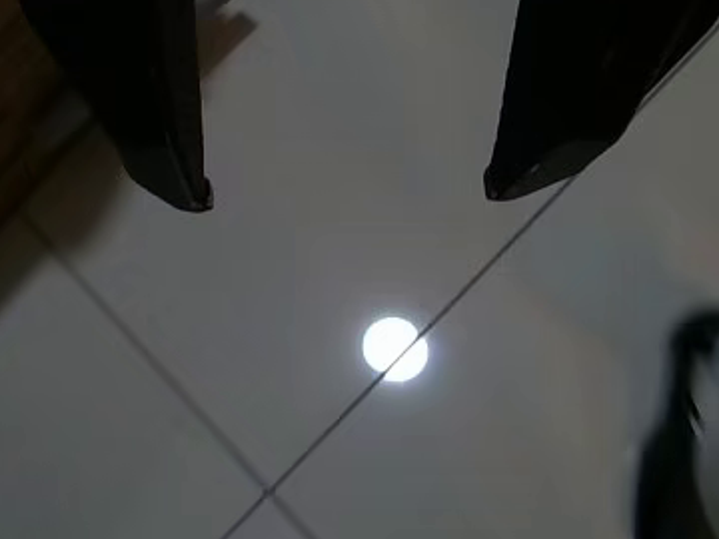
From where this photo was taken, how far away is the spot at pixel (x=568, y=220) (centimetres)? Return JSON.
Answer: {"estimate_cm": 63.7}
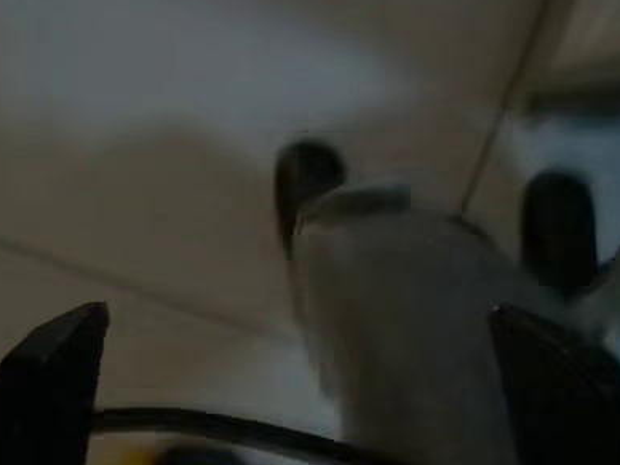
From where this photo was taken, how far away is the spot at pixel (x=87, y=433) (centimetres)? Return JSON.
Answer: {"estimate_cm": 9.8}
